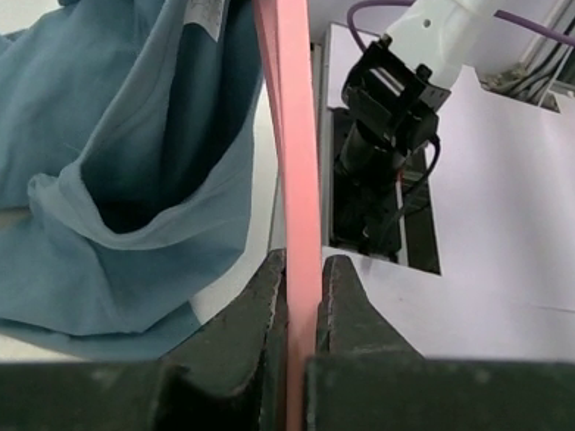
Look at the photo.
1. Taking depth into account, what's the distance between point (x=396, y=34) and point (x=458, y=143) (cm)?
Roughly 25.6 cm
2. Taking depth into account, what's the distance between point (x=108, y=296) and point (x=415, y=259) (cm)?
Roughly 28.6 cm
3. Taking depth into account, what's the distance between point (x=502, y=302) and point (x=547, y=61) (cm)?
Roughly 40.8 cm
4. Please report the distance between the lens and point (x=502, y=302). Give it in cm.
Roughly 54.8 cm
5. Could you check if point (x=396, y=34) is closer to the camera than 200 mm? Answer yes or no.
No
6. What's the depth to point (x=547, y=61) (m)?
Roughly 0.775 m
